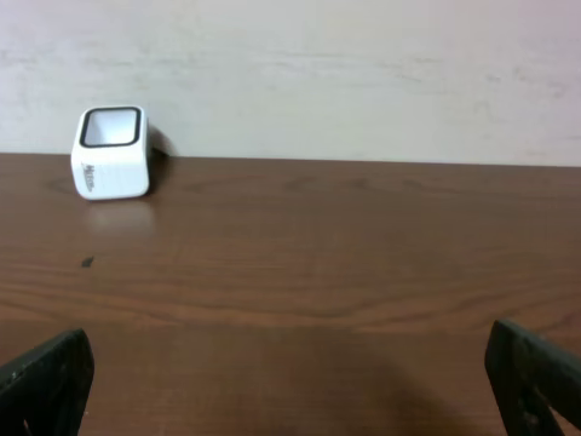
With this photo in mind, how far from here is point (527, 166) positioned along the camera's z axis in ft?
1.969

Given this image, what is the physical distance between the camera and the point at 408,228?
44.5 centimetres

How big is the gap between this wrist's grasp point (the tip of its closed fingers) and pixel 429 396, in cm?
21.4

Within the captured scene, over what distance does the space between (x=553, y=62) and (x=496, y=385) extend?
1.870 feet

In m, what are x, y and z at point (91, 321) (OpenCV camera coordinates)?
(-0.162, 0.084, 0.314)

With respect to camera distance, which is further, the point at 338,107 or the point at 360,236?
the point at 338,107

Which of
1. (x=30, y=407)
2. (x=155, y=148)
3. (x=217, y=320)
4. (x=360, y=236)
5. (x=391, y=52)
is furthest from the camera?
(x=155, y=148)

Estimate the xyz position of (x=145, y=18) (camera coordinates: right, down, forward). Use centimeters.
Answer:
(-18.5, -25.5, 49.5)

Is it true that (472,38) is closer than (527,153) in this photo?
Yes

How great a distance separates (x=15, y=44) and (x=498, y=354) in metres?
0.650

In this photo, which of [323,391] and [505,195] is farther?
[505,195]

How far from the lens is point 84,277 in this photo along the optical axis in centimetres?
35.8

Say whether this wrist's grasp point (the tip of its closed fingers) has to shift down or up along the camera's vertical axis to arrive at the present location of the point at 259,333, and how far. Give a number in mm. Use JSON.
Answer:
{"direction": "down", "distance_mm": 56}

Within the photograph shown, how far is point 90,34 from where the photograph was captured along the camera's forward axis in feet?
1.657

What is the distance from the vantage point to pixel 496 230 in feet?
1.463

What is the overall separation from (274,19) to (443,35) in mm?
217

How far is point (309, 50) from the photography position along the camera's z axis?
51.2cm

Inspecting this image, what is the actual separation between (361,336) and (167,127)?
417 millimetres

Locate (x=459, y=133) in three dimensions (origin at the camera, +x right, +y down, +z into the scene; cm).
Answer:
(24.3, -12.1, 57.0)

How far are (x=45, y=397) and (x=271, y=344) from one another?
234mm

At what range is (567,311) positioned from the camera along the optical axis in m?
0.340

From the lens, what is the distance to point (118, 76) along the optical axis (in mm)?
533

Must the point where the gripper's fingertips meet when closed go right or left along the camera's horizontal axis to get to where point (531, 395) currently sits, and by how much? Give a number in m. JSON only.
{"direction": "right", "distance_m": 0.052}

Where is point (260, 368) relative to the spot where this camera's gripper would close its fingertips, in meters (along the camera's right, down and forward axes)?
(-0.019, 0.074, 0.186)

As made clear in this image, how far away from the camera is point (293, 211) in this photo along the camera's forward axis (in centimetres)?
47.0

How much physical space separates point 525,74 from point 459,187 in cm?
17.2

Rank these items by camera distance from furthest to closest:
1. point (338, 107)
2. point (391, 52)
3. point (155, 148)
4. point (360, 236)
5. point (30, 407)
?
1. point (155, 148)
2. point (338, 107)
3. point (391, 52)
4. point (360, 236)
5. point (30, 407)
